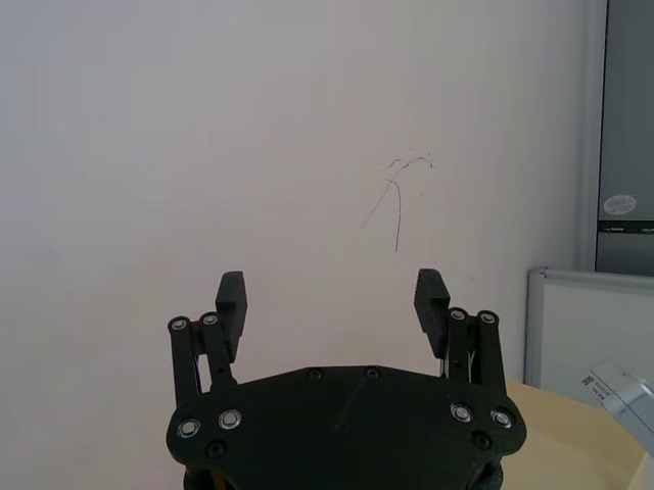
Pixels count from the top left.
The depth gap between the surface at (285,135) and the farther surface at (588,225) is 23.4 in.
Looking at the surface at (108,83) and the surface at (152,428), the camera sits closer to the surface at (108,83).
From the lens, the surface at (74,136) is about 11.5 in away.
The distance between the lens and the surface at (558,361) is 32.6 in.
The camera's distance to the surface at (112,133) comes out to 12.1 in.
